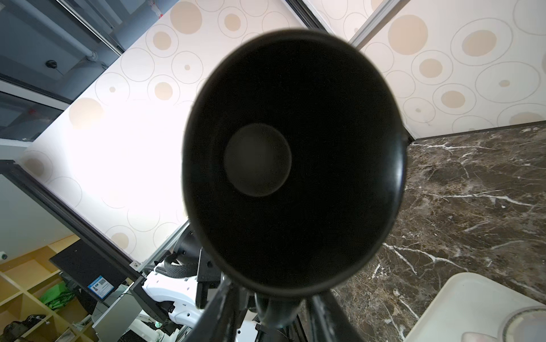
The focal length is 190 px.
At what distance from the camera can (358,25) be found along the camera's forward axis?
2.042ft

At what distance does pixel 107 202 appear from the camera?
63.3 cm

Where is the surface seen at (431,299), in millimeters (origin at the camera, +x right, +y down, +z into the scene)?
(293, 225, 351)

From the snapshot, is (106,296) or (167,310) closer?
(167,310)

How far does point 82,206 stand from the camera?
0.620 meters

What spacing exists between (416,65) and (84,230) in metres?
1.126

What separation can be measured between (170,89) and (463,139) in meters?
0.932

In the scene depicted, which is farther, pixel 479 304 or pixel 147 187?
pixel 147 187

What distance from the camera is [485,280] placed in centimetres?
30.6

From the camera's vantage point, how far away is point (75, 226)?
0.592 meters

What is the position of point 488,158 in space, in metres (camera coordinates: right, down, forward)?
(0.519, -0.024, 0.459)

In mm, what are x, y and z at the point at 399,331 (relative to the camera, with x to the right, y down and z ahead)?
(237, 284, 357)

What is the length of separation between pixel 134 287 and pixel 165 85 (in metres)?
0.574

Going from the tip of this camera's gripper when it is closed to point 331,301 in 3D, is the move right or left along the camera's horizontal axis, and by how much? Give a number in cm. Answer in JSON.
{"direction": "right", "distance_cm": 2.3}

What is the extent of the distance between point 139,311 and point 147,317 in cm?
3.0

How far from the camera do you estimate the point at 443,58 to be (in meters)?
0.508

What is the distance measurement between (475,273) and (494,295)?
0.031 metres

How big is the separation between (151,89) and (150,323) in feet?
2.056

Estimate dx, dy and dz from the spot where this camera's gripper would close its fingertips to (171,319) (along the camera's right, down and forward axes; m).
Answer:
(-0.197, 0.223, 0.277)

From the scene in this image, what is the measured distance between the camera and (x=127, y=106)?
0.636m

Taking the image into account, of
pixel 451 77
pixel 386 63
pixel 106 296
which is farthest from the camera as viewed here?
pixel 106 296

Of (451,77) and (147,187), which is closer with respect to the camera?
(451,77)

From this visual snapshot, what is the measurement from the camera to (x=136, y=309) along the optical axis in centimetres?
35.7

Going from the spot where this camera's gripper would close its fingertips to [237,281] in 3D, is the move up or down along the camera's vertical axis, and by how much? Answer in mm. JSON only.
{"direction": "up", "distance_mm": 21}

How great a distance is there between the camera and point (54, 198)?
601mm

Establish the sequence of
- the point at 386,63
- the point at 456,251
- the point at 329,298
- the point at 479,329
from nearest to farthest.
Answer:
1. the point at 329,298
2. the point at 479,329
3. the point at 456,251
4. the point at 386,63

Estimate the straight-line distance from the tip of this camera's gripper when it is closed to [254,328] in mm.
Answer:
403
